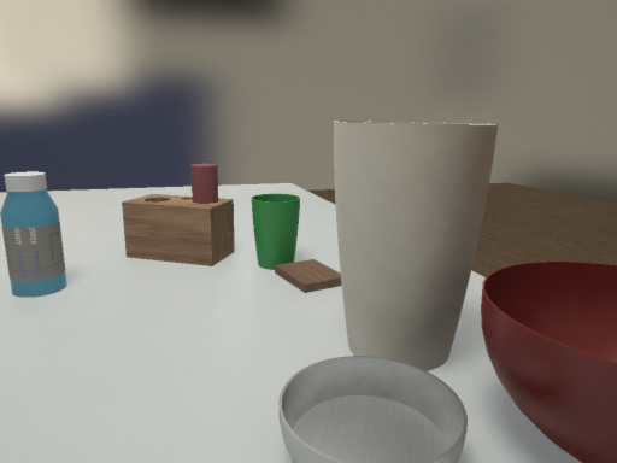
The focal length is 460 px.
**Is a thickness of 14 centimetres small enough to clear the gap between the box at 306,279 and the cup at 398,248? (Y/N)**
N

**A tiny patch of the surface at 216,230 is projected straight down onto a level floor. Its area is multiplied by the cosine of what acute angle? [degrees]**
90°

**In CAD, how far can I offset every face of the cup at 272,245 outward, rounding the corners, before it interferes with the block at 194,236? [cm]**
4 centimetres

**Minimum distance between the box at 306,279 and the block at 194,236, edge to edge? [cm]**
7 centimetres

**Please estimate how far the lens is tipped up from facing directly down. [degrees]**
76°

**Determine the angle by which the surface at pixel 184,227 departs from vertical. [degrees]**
0°

